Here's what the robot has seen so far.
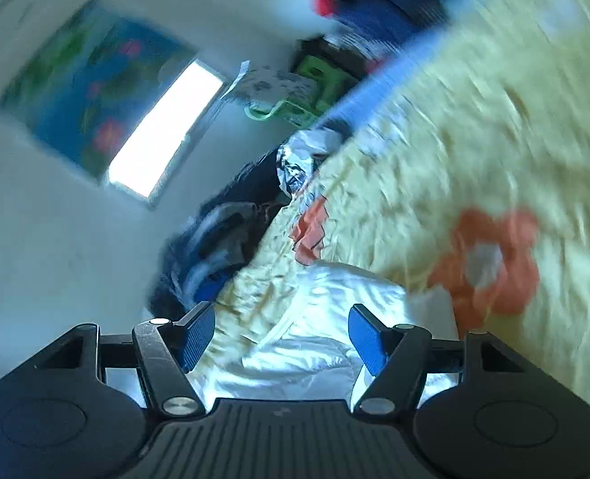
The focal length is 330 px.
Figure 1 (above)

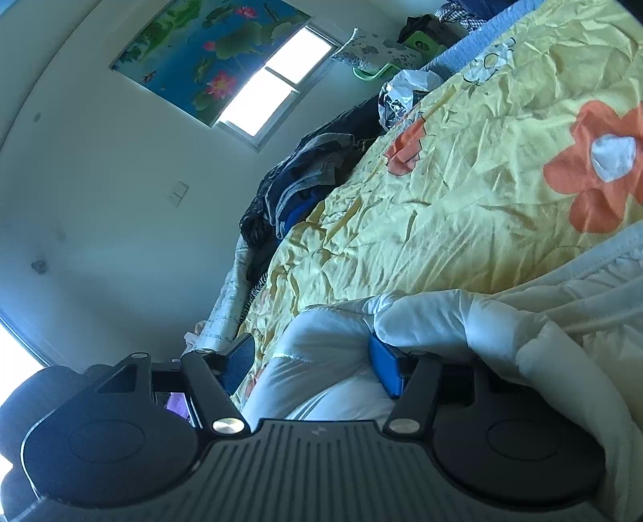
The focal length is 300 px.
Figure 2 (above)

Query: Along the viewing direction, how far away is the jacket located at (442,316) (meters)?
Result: 0.10
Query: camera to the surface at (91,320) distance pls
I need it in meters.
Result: 1.96
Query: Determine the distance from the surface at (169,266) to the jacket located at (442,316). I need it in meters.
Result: 2.22
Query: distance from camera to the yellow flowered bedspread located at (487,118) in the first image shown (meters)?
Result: 0.25
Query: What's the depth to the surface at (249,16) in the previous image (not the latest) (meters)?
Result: 2.31
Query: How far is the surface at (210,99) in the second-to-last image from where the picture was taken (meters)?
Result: 2.24
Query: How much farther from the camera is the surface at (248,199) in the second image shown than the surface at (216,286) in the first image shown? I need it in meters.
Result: 1.32
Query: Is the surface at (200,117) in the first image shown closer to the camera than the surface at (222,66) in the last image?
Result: no
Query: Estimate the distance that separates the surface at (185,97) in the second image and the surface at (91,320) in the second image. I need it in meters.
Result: 1.93
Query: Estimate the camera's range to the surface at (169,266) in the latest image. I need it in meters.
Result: 2.02
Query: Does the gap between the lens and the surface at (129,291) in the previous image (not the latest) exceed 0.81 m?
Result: yes
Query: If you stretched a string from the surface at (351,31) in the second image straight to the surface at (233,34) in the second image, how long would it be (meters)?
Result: 0.93
